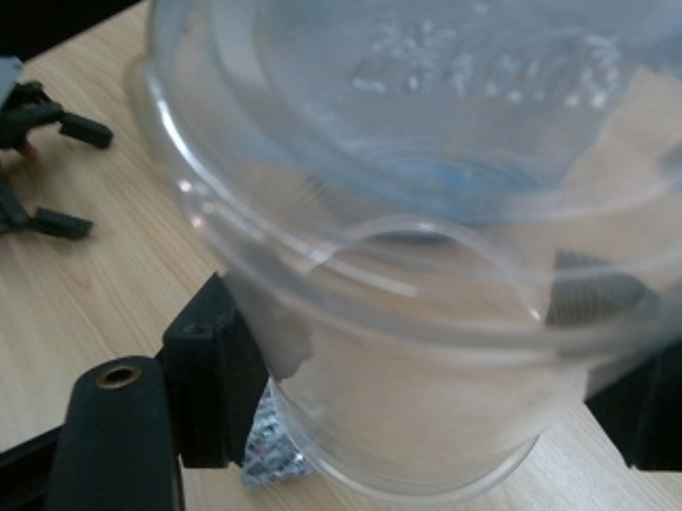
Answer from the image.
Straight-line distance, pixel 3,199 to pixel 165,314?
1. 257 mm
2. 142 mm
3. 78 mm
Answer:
2
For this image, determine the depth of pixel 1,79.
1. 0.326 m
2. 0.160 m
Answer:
1
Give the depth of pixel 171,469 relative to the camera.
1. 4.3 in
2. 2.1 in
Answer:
2
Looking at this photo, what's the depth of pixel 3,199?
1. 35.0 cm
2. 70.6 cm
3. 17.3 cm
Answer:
1
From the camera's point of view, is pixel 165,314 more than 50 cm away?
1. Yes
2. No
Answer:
2
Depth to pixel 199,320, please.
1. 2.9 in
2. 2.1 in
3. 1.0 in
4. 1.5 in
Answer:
1
